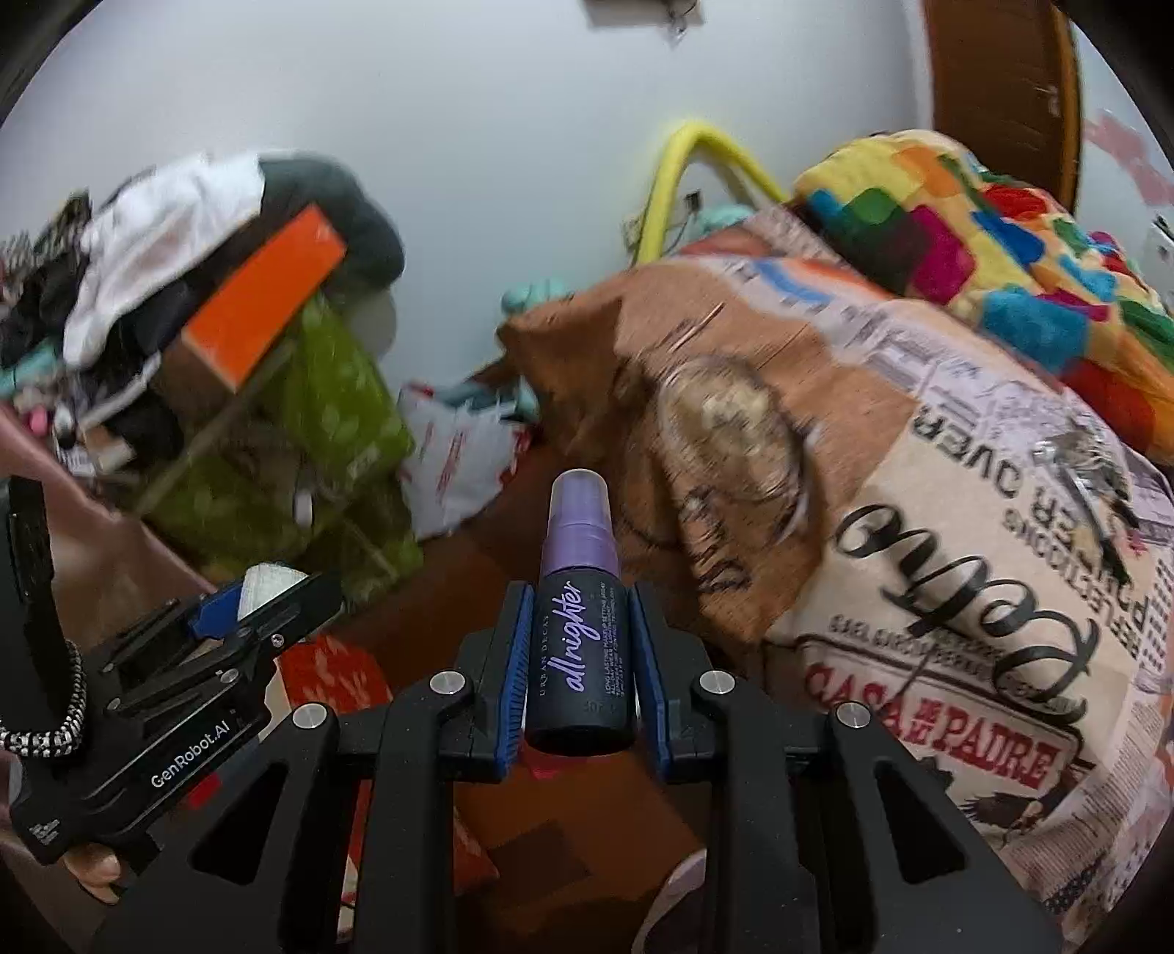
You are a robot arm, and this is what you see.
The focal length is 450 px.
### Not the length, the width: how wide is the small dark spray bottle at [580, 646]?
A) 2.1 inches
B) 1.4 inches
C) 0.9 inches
C) 0.9 inches

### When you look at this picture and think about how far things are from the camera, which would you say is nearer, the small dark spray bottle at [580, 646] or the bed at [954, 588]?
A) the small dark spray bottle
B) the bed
A) the small dark spray bottle

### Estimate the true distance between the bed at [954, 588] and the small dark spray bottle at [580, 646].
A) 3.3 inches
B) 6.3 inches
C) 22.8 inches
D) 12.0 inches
D) 12.0 inches

